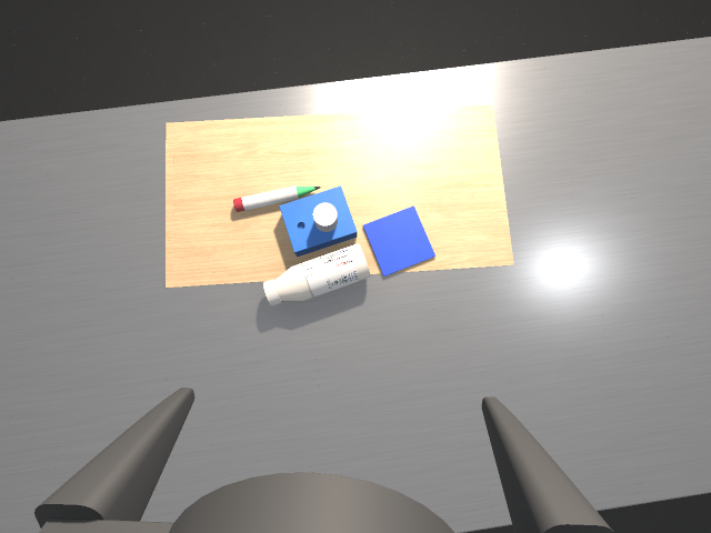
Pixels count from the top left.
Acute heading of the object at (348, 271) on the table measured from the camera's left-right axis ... 20 deg
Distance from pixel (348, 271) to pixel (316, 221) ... 68 mm
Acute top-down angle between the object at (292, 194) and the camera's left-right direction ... 13 deg
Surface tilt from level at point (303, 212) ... 0 deg
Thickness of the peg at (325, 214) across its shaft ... 28 mm
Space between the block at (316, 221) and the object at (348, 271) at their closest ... 13 mm
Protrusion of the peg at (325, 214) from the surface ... 29 mm
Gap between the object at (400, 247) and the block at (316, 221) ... 12 mm
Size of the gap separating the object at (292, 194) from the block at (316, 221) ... 8 mm
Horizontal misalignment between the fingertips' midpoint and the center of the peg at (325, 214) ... 158 mm
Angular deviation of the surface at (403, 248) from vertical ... 90 deg
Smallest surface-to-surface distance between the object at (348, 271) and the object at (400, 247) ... 17 mm
